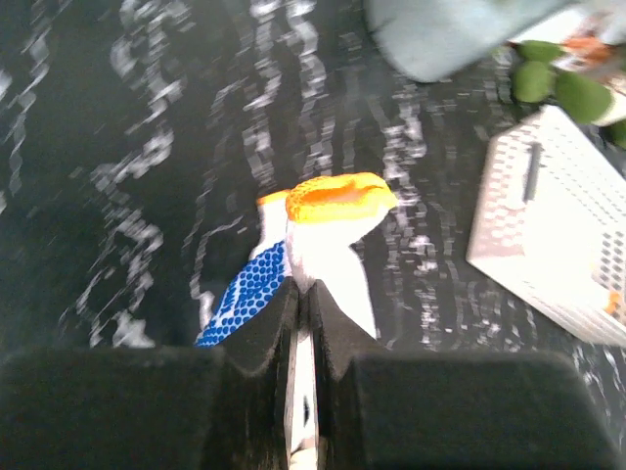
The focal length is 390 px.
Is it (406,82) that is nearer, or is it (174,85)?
(174,85)

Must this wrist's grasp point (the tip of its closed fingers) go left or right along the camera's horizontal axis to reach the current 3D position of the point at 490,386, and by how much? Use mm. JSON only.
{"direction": "right", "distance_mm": 16}

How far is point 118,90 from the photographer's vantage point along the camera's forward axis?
0.964ft

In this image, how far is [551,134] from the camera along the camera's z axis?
48.9 centimetres

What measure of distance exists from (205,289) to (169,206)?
0.071m

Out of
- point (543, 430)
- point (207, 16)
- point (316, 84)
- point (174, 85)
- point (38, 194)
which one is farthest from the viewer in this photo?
point (316, 84)

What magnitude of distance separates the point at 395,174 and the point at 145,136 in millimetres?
258

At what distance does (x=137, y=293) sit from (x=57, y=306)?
0.164ft

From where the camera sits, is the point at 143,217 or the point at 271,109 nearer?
the point at 143,217

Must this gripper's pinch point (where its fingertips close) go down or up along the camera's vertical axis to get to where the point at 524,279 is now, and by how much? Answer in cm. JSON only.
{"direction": "down", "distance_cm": 2.9}

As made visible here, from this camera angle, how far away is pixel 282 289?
0.423 feet

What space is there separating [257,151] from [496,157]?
0.323 metres

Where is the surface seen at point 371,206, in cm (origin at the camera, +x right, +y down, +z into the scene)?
(2.2, -1.1, 12.7)

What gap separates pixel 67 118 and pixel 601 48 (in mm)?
785

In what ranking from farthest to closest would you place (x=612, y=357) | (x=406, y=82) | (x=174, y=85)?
(x=612, y=357)
(x=406, y=82)
(x=174, y=85)

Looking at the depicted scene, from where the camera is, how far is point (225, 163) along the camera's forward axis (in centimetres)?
32.8

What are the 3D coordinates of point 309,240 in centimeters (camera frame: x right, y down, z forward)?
(0.1, 0.1, 12.3)

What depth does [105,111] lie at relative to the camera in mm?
287

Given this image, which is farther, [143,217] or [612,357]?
[612,357]

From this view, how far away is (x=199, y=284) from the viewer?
30.0 centimetres

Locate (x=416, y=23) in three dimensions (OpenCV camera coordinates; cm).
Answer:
(11.8, -22.8, 40.3)

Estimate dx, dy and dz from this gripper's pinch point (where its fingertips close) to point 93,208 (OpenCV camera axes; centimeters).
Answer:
(-15.1, -4.0, 12.3)

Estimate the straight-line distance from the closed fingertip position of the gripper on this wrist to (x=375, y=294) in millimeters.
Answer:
248

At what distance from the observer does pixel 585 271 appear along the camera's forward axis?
0.539 meters

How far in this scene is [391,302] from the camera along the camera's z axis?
1.289ft

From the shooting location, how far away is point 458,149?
19.20 inches

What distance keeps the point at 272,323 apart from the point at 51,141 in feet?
0.839
